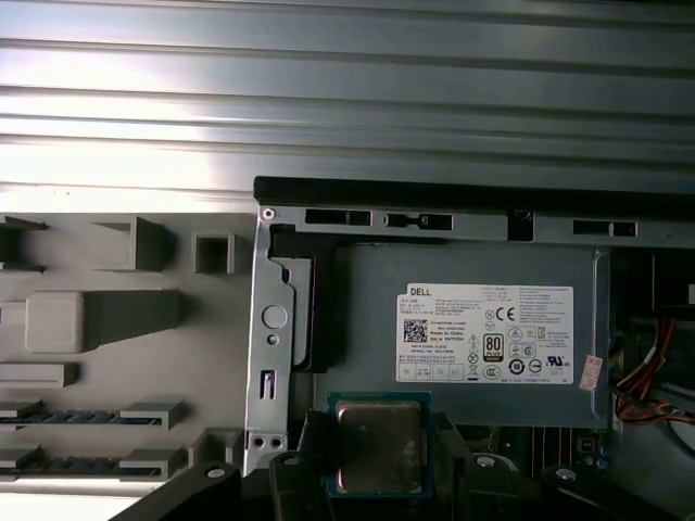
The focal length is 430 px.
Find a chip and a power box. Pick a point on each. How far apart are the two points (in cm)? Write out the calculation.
Chip: at (377, 447), depth: about 15.0 cm
Power box: at (478, 326), depth: about 18.6 cm
Offset in the image plane: about 6.0 cm
Depth offset = 18.6 - 15.0 = 3.6 cm
Straight-line distance = sqrt(offset in the image plane^2 + depth offset^2) = sqrt(6.0^2 + 3.6^2) = 7.0 cm
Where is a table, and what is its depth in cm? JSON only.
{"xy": [349, 109], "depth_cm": 35.3}
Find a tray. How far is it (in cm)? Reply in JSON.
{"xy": [109, 326], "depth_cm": 22.4}
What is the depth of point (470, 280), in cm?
18.7
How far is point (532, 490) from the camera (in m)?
0.107
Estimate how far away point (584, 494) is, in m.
0.096
